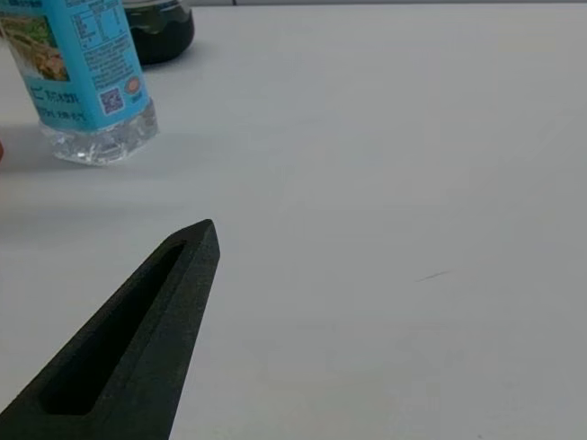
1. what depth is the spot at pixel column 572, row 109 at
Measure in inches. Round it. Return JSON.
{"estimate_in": 16}
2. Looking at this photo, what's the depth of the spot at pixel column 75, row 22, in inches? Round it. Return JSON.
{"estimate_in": 13}
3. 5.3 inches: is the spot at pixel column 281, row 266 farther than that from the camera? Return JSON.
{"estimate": true}
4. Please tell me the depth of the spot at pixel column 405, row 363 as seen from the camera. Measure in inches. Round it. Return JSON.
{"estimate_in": 10}
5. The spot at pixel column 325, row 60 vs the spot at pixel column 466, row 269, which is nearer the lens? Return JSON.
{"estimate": "spot at pixel column 466, row 269"}
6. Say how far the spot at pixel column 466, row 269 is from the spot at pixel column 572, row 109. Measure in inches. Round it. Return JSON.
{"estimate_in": 7}
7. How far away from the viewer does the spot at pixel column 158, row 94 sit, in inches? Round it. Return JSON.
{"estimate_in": 19}
